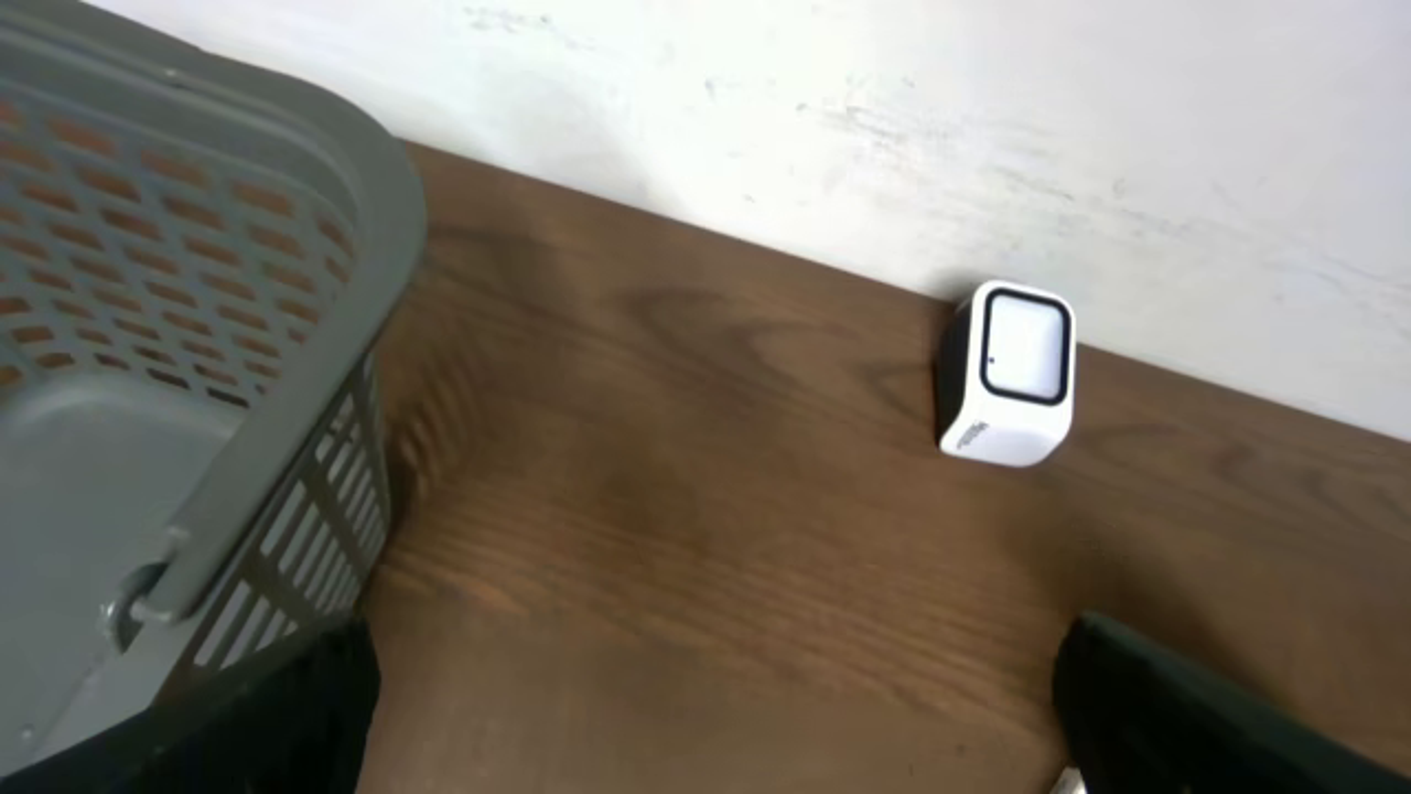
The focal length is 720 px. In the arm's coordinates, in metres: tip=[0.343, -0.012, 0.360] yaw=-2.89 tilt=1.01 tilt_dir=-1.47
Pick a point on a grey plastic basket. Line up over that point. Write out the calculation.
Grey plastic basket: at (212, 212)
Where the gripper would land: (555, 780)
Error right in the picture ≈ -0.188 m
Error up in the picture ≈ 0.219 m
Picture right, in the arm's axes = (cos(yaw), sin(yaw)) = (cos(-2.89), sin(-2.89)) = (-0.969, -0.249)
Picture up, in the arm's axes = (-sin(yaw), cos(yaw)) = (0.249, -0.969)
Move = error right × picture right + error up × picture up = -0.188 × (-0.969, -0.249) + 0.219 × (0.249, -0.969) = (0.237, -0.165) m
Target = tip + move = (0.343, -0.012) + (0.237, -0.165) = (0.580, -0.177) m
Length of the move = √(0.237² + (-0.165)²) = 0.289 m
Lined up to begin with (within 0.02 m)? 0.289 ≥ 0.02, so no
